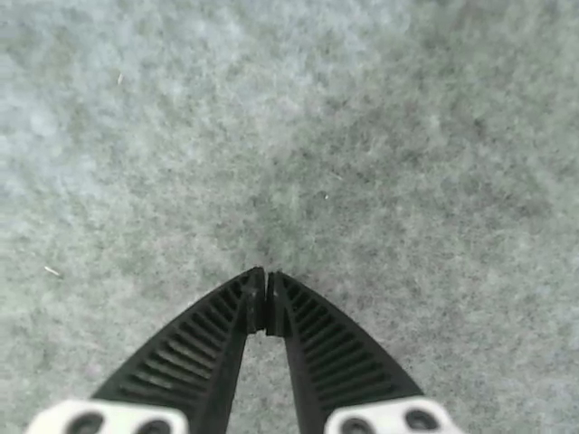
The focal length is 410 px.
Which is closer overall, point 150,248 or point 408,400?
point 408,400

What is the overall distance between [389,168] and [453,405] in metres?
0.088

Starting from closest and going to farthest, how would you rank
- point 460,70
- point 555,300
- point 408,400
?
point 408,400
point 460,70
point 555,300

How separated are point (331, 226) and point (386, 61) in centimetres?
4.9

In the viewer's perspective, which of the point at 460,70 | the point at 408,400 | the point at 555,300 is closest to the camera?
the point at 408,400

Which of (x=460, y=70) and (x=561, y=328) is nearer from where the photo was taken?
(x=460, y=70)

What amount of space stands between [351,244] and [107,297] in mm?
78

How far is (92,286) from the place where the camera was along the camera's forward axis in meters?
0.127

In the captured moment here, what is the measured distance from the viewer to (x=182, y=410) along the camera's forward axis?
0.253ft

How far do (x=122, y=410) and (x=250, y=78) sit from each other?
0.085m

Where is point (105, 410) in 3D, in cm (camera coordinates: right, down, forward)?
(-3.4, 3.4, 7.2)

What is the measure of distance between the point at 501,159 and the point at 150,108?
0.334 feet

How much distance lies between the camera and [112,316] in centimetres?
13.0

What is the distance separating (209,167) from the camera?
0.118 m

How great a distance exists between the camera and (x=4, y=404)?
0.137 m

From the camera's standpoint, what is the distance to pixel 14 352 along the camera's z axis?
132mm

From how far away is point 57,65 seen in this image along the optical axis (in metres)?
0.110

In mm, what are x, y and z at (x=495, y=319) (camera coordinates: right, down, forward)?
(65, 34, 134)

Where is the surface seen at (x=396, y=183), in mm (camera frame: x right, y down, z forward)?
(29, -10, 121)

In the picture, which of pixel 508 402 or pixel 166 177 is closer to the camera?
pixel 166 177

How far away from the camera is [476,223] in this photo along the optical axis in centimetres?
12.5

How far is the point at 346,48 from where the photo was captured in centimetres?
11.1
